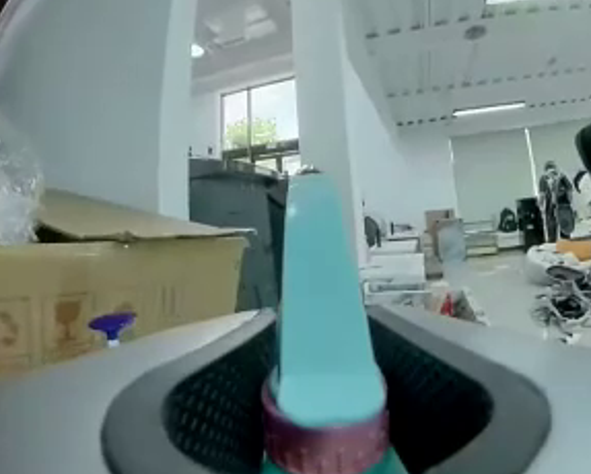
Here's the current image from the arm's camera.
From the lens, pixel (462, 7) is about 2.10 metres away.
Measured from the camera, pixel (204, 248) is 0.41 metres away.
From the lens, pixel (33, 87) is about 0.90 metres away.
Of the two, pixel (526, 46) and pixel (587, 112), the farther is pixel (587, 112).
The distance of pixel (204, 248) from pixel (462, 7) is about 3.14 metres.
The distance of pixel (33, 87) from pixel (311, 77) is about 1.21 metres.
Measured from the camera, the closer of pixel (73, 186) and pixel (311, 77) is pixel (73, 186).
